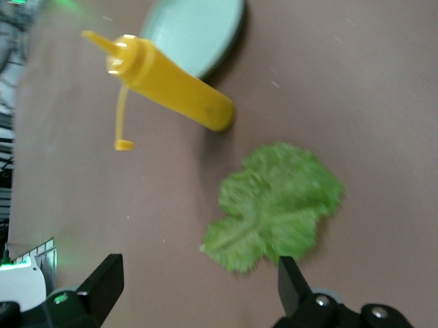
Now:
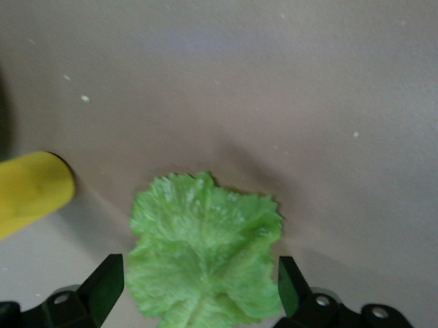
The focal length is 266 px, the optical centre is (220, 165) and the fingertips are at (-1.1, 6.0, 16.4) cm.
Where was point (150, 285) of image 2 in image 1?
[234, 192]
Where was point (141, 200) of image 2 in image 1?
[262, 148]
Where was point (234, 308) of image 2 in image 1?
[268, 247]
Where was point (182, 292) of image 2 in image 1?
[248, 208]
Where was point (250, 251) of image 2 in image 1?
[305, 211]
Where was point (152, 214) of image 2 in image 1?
[265, 158]
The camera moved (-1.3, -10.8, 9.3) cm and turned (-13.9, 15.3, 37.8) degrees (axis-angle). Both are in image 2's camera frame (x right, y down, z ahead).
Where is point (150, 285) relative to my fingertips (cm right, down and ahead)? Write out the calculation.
Match in image 1: (234, 192)
Lens distortion: small
Corrected for the turn = (234, 192) rotated by (13.9, -15.3, -37.8) degrees = (160, 140)
Parallax in y = 140 − 285 = -145 px
Pixels from centre = 140 − 165 = -25 px
Depth = (focal length × move down − pixels from centre × move ahead) / parallax = (266 × (-10.8) − (-25) × 9.3) / (-145) = (-2872.8 − (-232.5)) / (-145) = -2640.3 / (-145) = 18.2 cm
Right of the camera = (x − centre x) × depth / focal length = (150 − 220) × 18.2 / 266 = -4.8 cm
Down from the camera = (y − centre y) × depth / focal length = (285 − 165) × 18.2 / 266 = 8.2 cm
Offset = (right, down, depth) − fingertips = (-4.8, 8.2, 18.2) − (-1.1, 6.0, 16.4) = (-3.7, 2.2, 1.8) cm
Between the fingers? no
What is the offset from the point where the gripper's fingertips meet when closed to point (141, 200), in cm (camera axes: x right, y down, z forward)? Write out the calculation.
Match in image 1: (262, 148)
Lens distortion: small
Corrected for the turn = (262, 148) rotated by (13.9, -15.3, -37.8) degrees = (154, 85)
Parallax in y = 85 − 200 = -115 px
Pixels from centre = 85 − 165 = -80 px
Depth = (focal length × move down − pixels from centre × move ahead) / parallax = (266 × (-10.8) − (-80) × 9.3) / (-115) = (-2872.8 − (-744)) / (-115) = -2128.8 / (-115) = 18.5 cm
Right of the camera = (x − centre x) × depth / focal length = (141 − 220) × 18.5 / 266 = -5.5 cm
Down from the camera = (y − centre y) × depth / focal length = (200 − 165) × 18.5 / 266 = 2.4 cm
Offset = (right, down, depth) − fingertips = (-5.5, 2.4, 18.5) − (-1.1, 6.0, 16.4) = (-4.4, -3.6, 2.1) cm
Between the fingers? no
